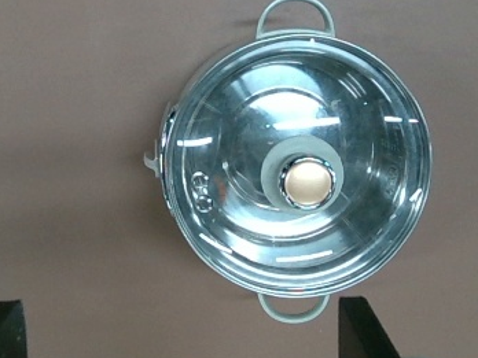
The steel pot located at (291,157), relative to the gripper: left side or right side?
Right
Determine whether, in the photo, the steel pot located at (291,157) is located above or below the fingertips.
Above
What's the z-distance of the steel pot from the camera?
43.7cm
